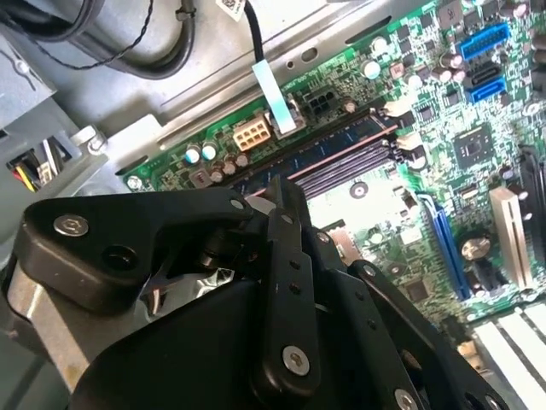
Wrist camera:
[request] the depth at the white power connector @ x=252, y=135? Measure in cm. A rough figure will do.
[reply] 18 centimeters
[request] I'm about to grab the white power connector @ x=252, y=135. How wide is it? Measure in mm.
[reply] 14 millimeters
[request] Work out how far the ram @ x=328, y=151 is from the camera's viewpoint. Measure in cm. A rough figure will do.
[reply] 17 centimeters
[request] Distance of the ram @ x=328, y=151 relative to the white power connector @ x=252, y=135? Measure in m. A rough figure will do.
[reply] 0.04 meters
